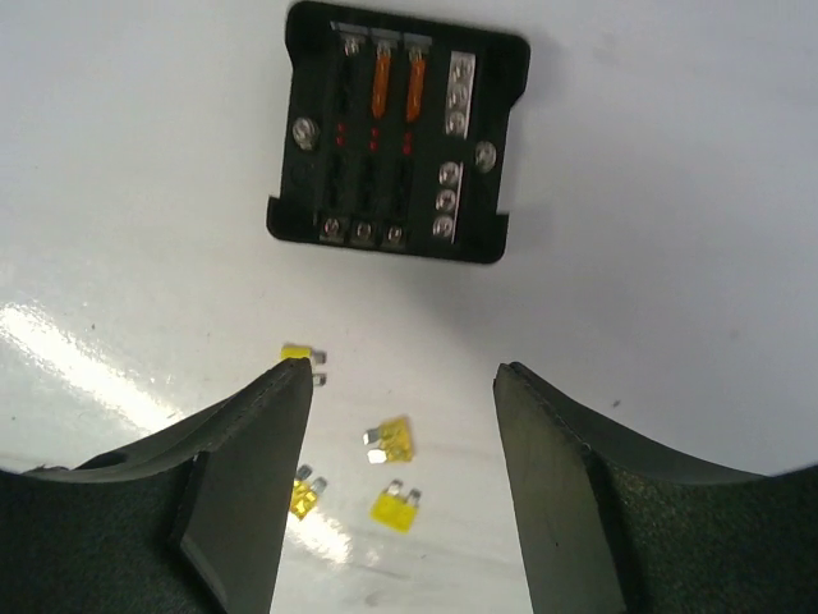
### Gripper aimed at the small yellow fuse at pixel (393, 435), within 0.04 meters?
no

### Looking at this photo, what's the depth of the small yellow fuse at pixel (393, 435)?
Maybe 0.223 meters.

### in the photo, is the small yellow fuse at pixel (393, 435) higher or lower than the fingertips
The small yellow fuse at pixel (393, 435) is lower in the photo.

